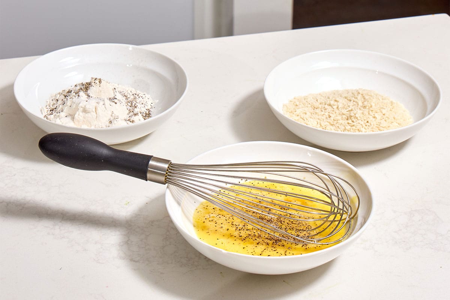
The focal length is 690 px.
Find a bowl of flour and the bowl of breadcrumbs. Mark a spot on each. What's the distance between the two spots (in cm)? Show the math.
Bowl of flour: at (101, 90), depth ≈ 76.2 cm
Bowl of breadcrumbs: at (351, 99), depth ≈ 78.1 cm
Offset in the image plane ≈ 28.1 cm
Depth offset = 78.1 - 76.2 = 1.9 cm
Straight-line distance = sqrt(offset in the image plane^2 + depth offset^2) = sqrt(28.1^2 + 1.9^2) = 28.2 cm
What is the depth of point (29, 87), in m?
0.793
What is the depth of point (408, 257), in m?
0.612
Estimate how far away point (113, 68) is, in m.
0.859
